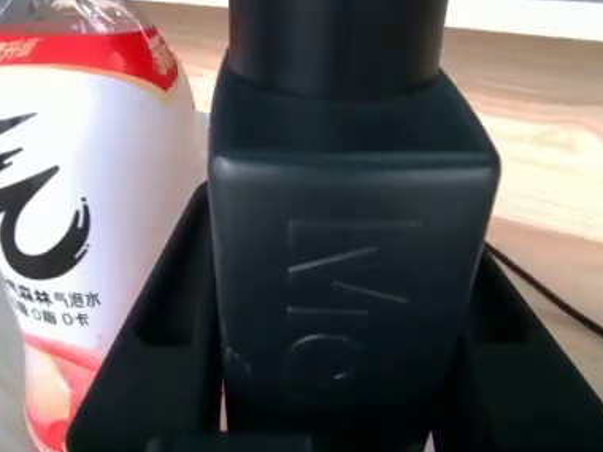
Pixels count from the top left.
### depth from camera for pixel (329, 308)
I'd estimate 7.1 centimetres.

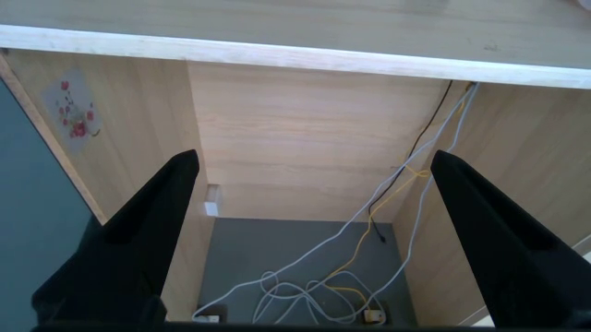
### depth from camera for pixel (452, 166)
I'd estimate 11.3 centimetres.

